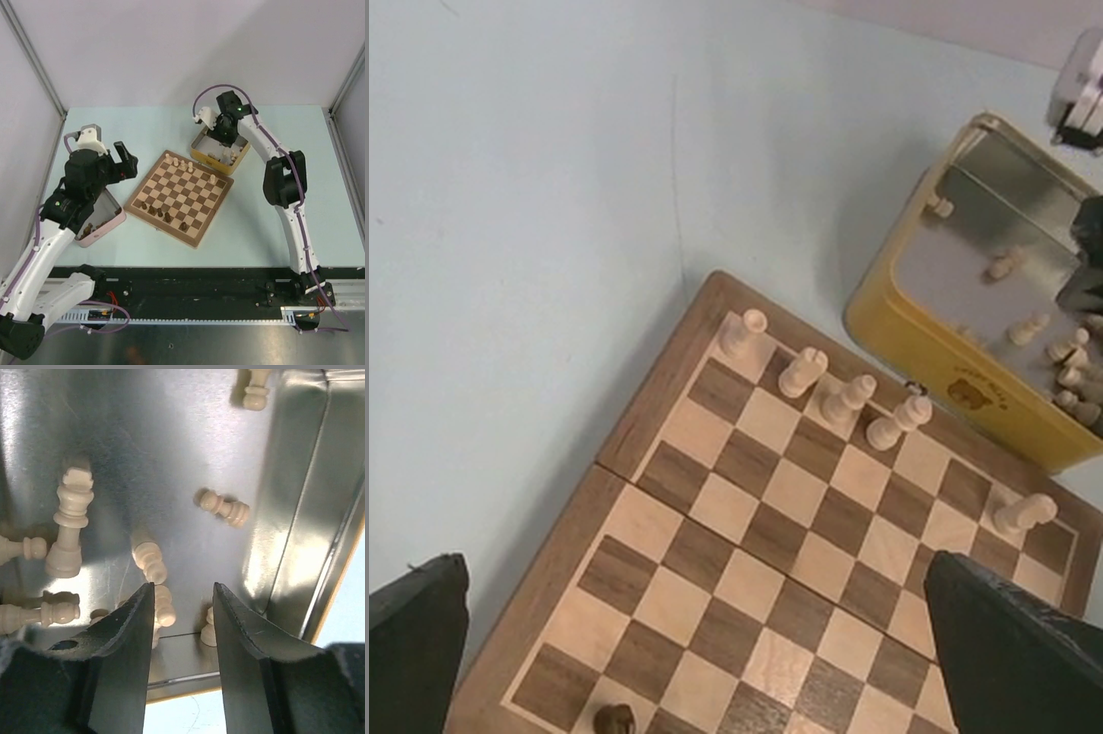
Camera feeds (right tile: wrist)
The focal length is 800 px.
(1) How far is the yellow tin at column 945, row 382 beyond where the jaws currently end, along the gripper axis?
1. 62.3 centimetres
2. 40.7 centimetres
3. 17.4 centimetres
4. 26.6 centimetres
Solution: 4.
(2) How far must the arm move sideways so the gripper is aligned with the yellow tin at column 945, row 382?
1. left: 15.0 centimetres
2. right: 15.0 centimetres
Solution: 2.
